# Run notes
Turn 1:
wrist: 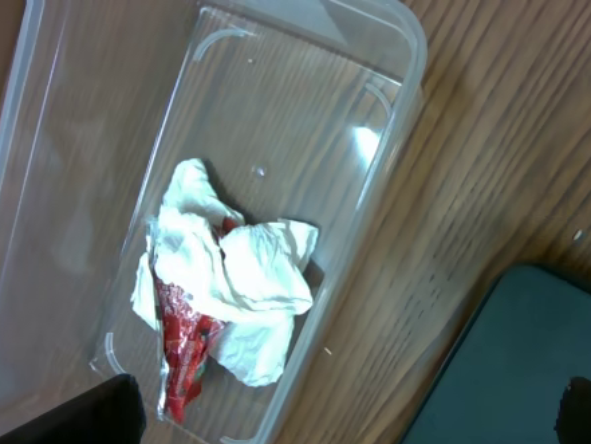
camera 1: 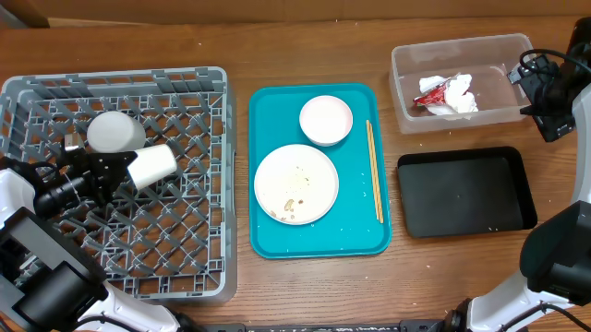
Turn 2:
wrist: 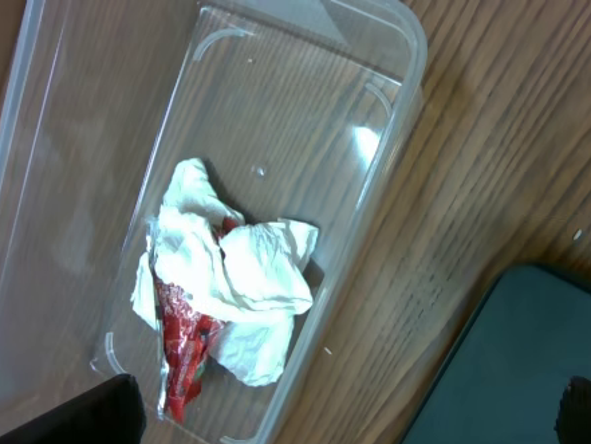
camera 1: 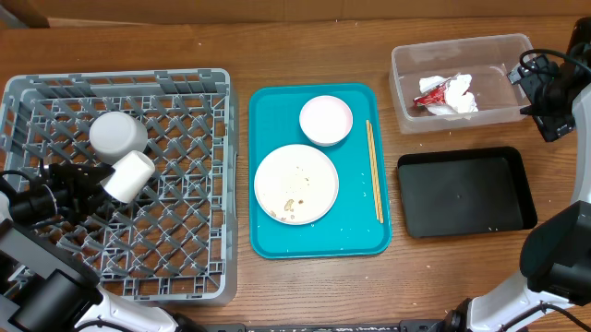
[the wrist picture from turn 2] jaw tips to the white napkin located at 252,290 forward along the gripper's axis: 151 mm
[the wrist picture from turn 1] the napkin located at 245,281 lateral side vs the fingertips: left
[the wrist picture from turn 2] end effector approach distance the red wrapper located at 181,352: 153 mm
